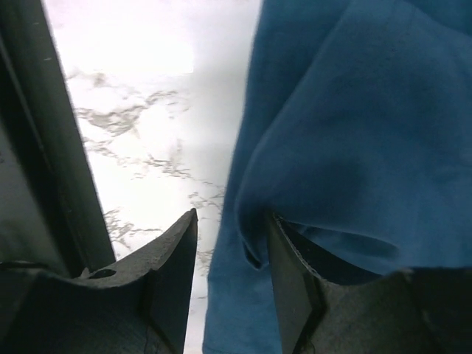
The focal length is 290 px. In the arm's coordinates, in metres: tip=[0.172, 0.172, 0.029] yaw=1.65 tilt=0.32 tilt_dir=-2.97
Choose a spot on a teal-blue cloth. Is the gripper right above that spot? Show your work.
Teal-blue cloth: at (355, 144)
Where the gripper would land: (231, 205)
Gap right in the image ≈ 0.060 m
Gap up in the image ≈ 0.036 m
Image right, in the arm's axes = (cos(yaw), sin(yaw)) = (cos(1.65), sin(1.65)) = (-0.079, 0.997)
Image up, in the arm's axes = (-sin(yaw), cos(yaw)) = (-0.997, -0.079)
Move = gap right · image right + gap up · image up = 0.060 · (-0.079, 0.997) + 0.036 · (-0.997, -0.079) = (-0.041, 0.057) m
New position = tip + move = (0.172, 0.172) + (-0.041, 0.057) = (0.131, 0.229) m
Length of the move = √((-0.041)² + 0.057²) = 0.070 m
Lined up (within 0.02 m)? 0.070 ≥ 0.02, so no
